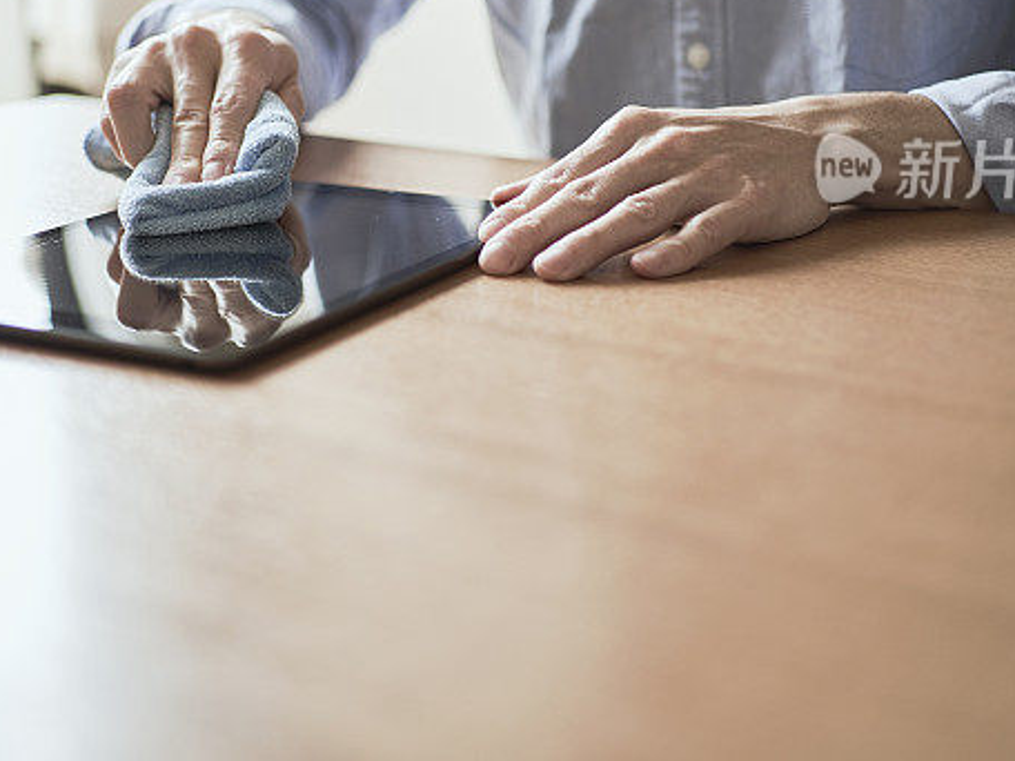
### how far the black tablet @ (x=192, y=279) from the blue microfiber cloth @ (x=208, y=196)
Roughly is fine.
7 cm.

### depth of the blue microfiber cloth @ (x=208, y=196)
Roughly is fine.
105 cm.

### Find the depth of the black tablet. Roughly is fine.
98 cm.

